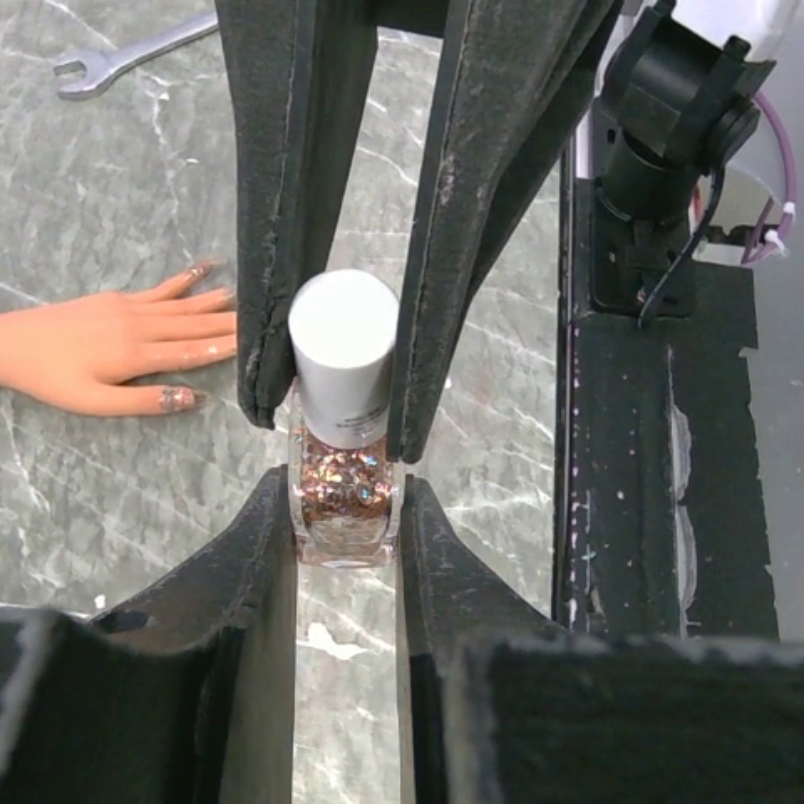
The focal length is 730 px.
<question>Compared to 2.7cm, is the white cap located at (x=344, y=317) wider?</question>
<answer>no</answer>
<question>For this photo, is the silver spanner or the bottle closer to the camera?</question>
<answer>the bottle</answer>
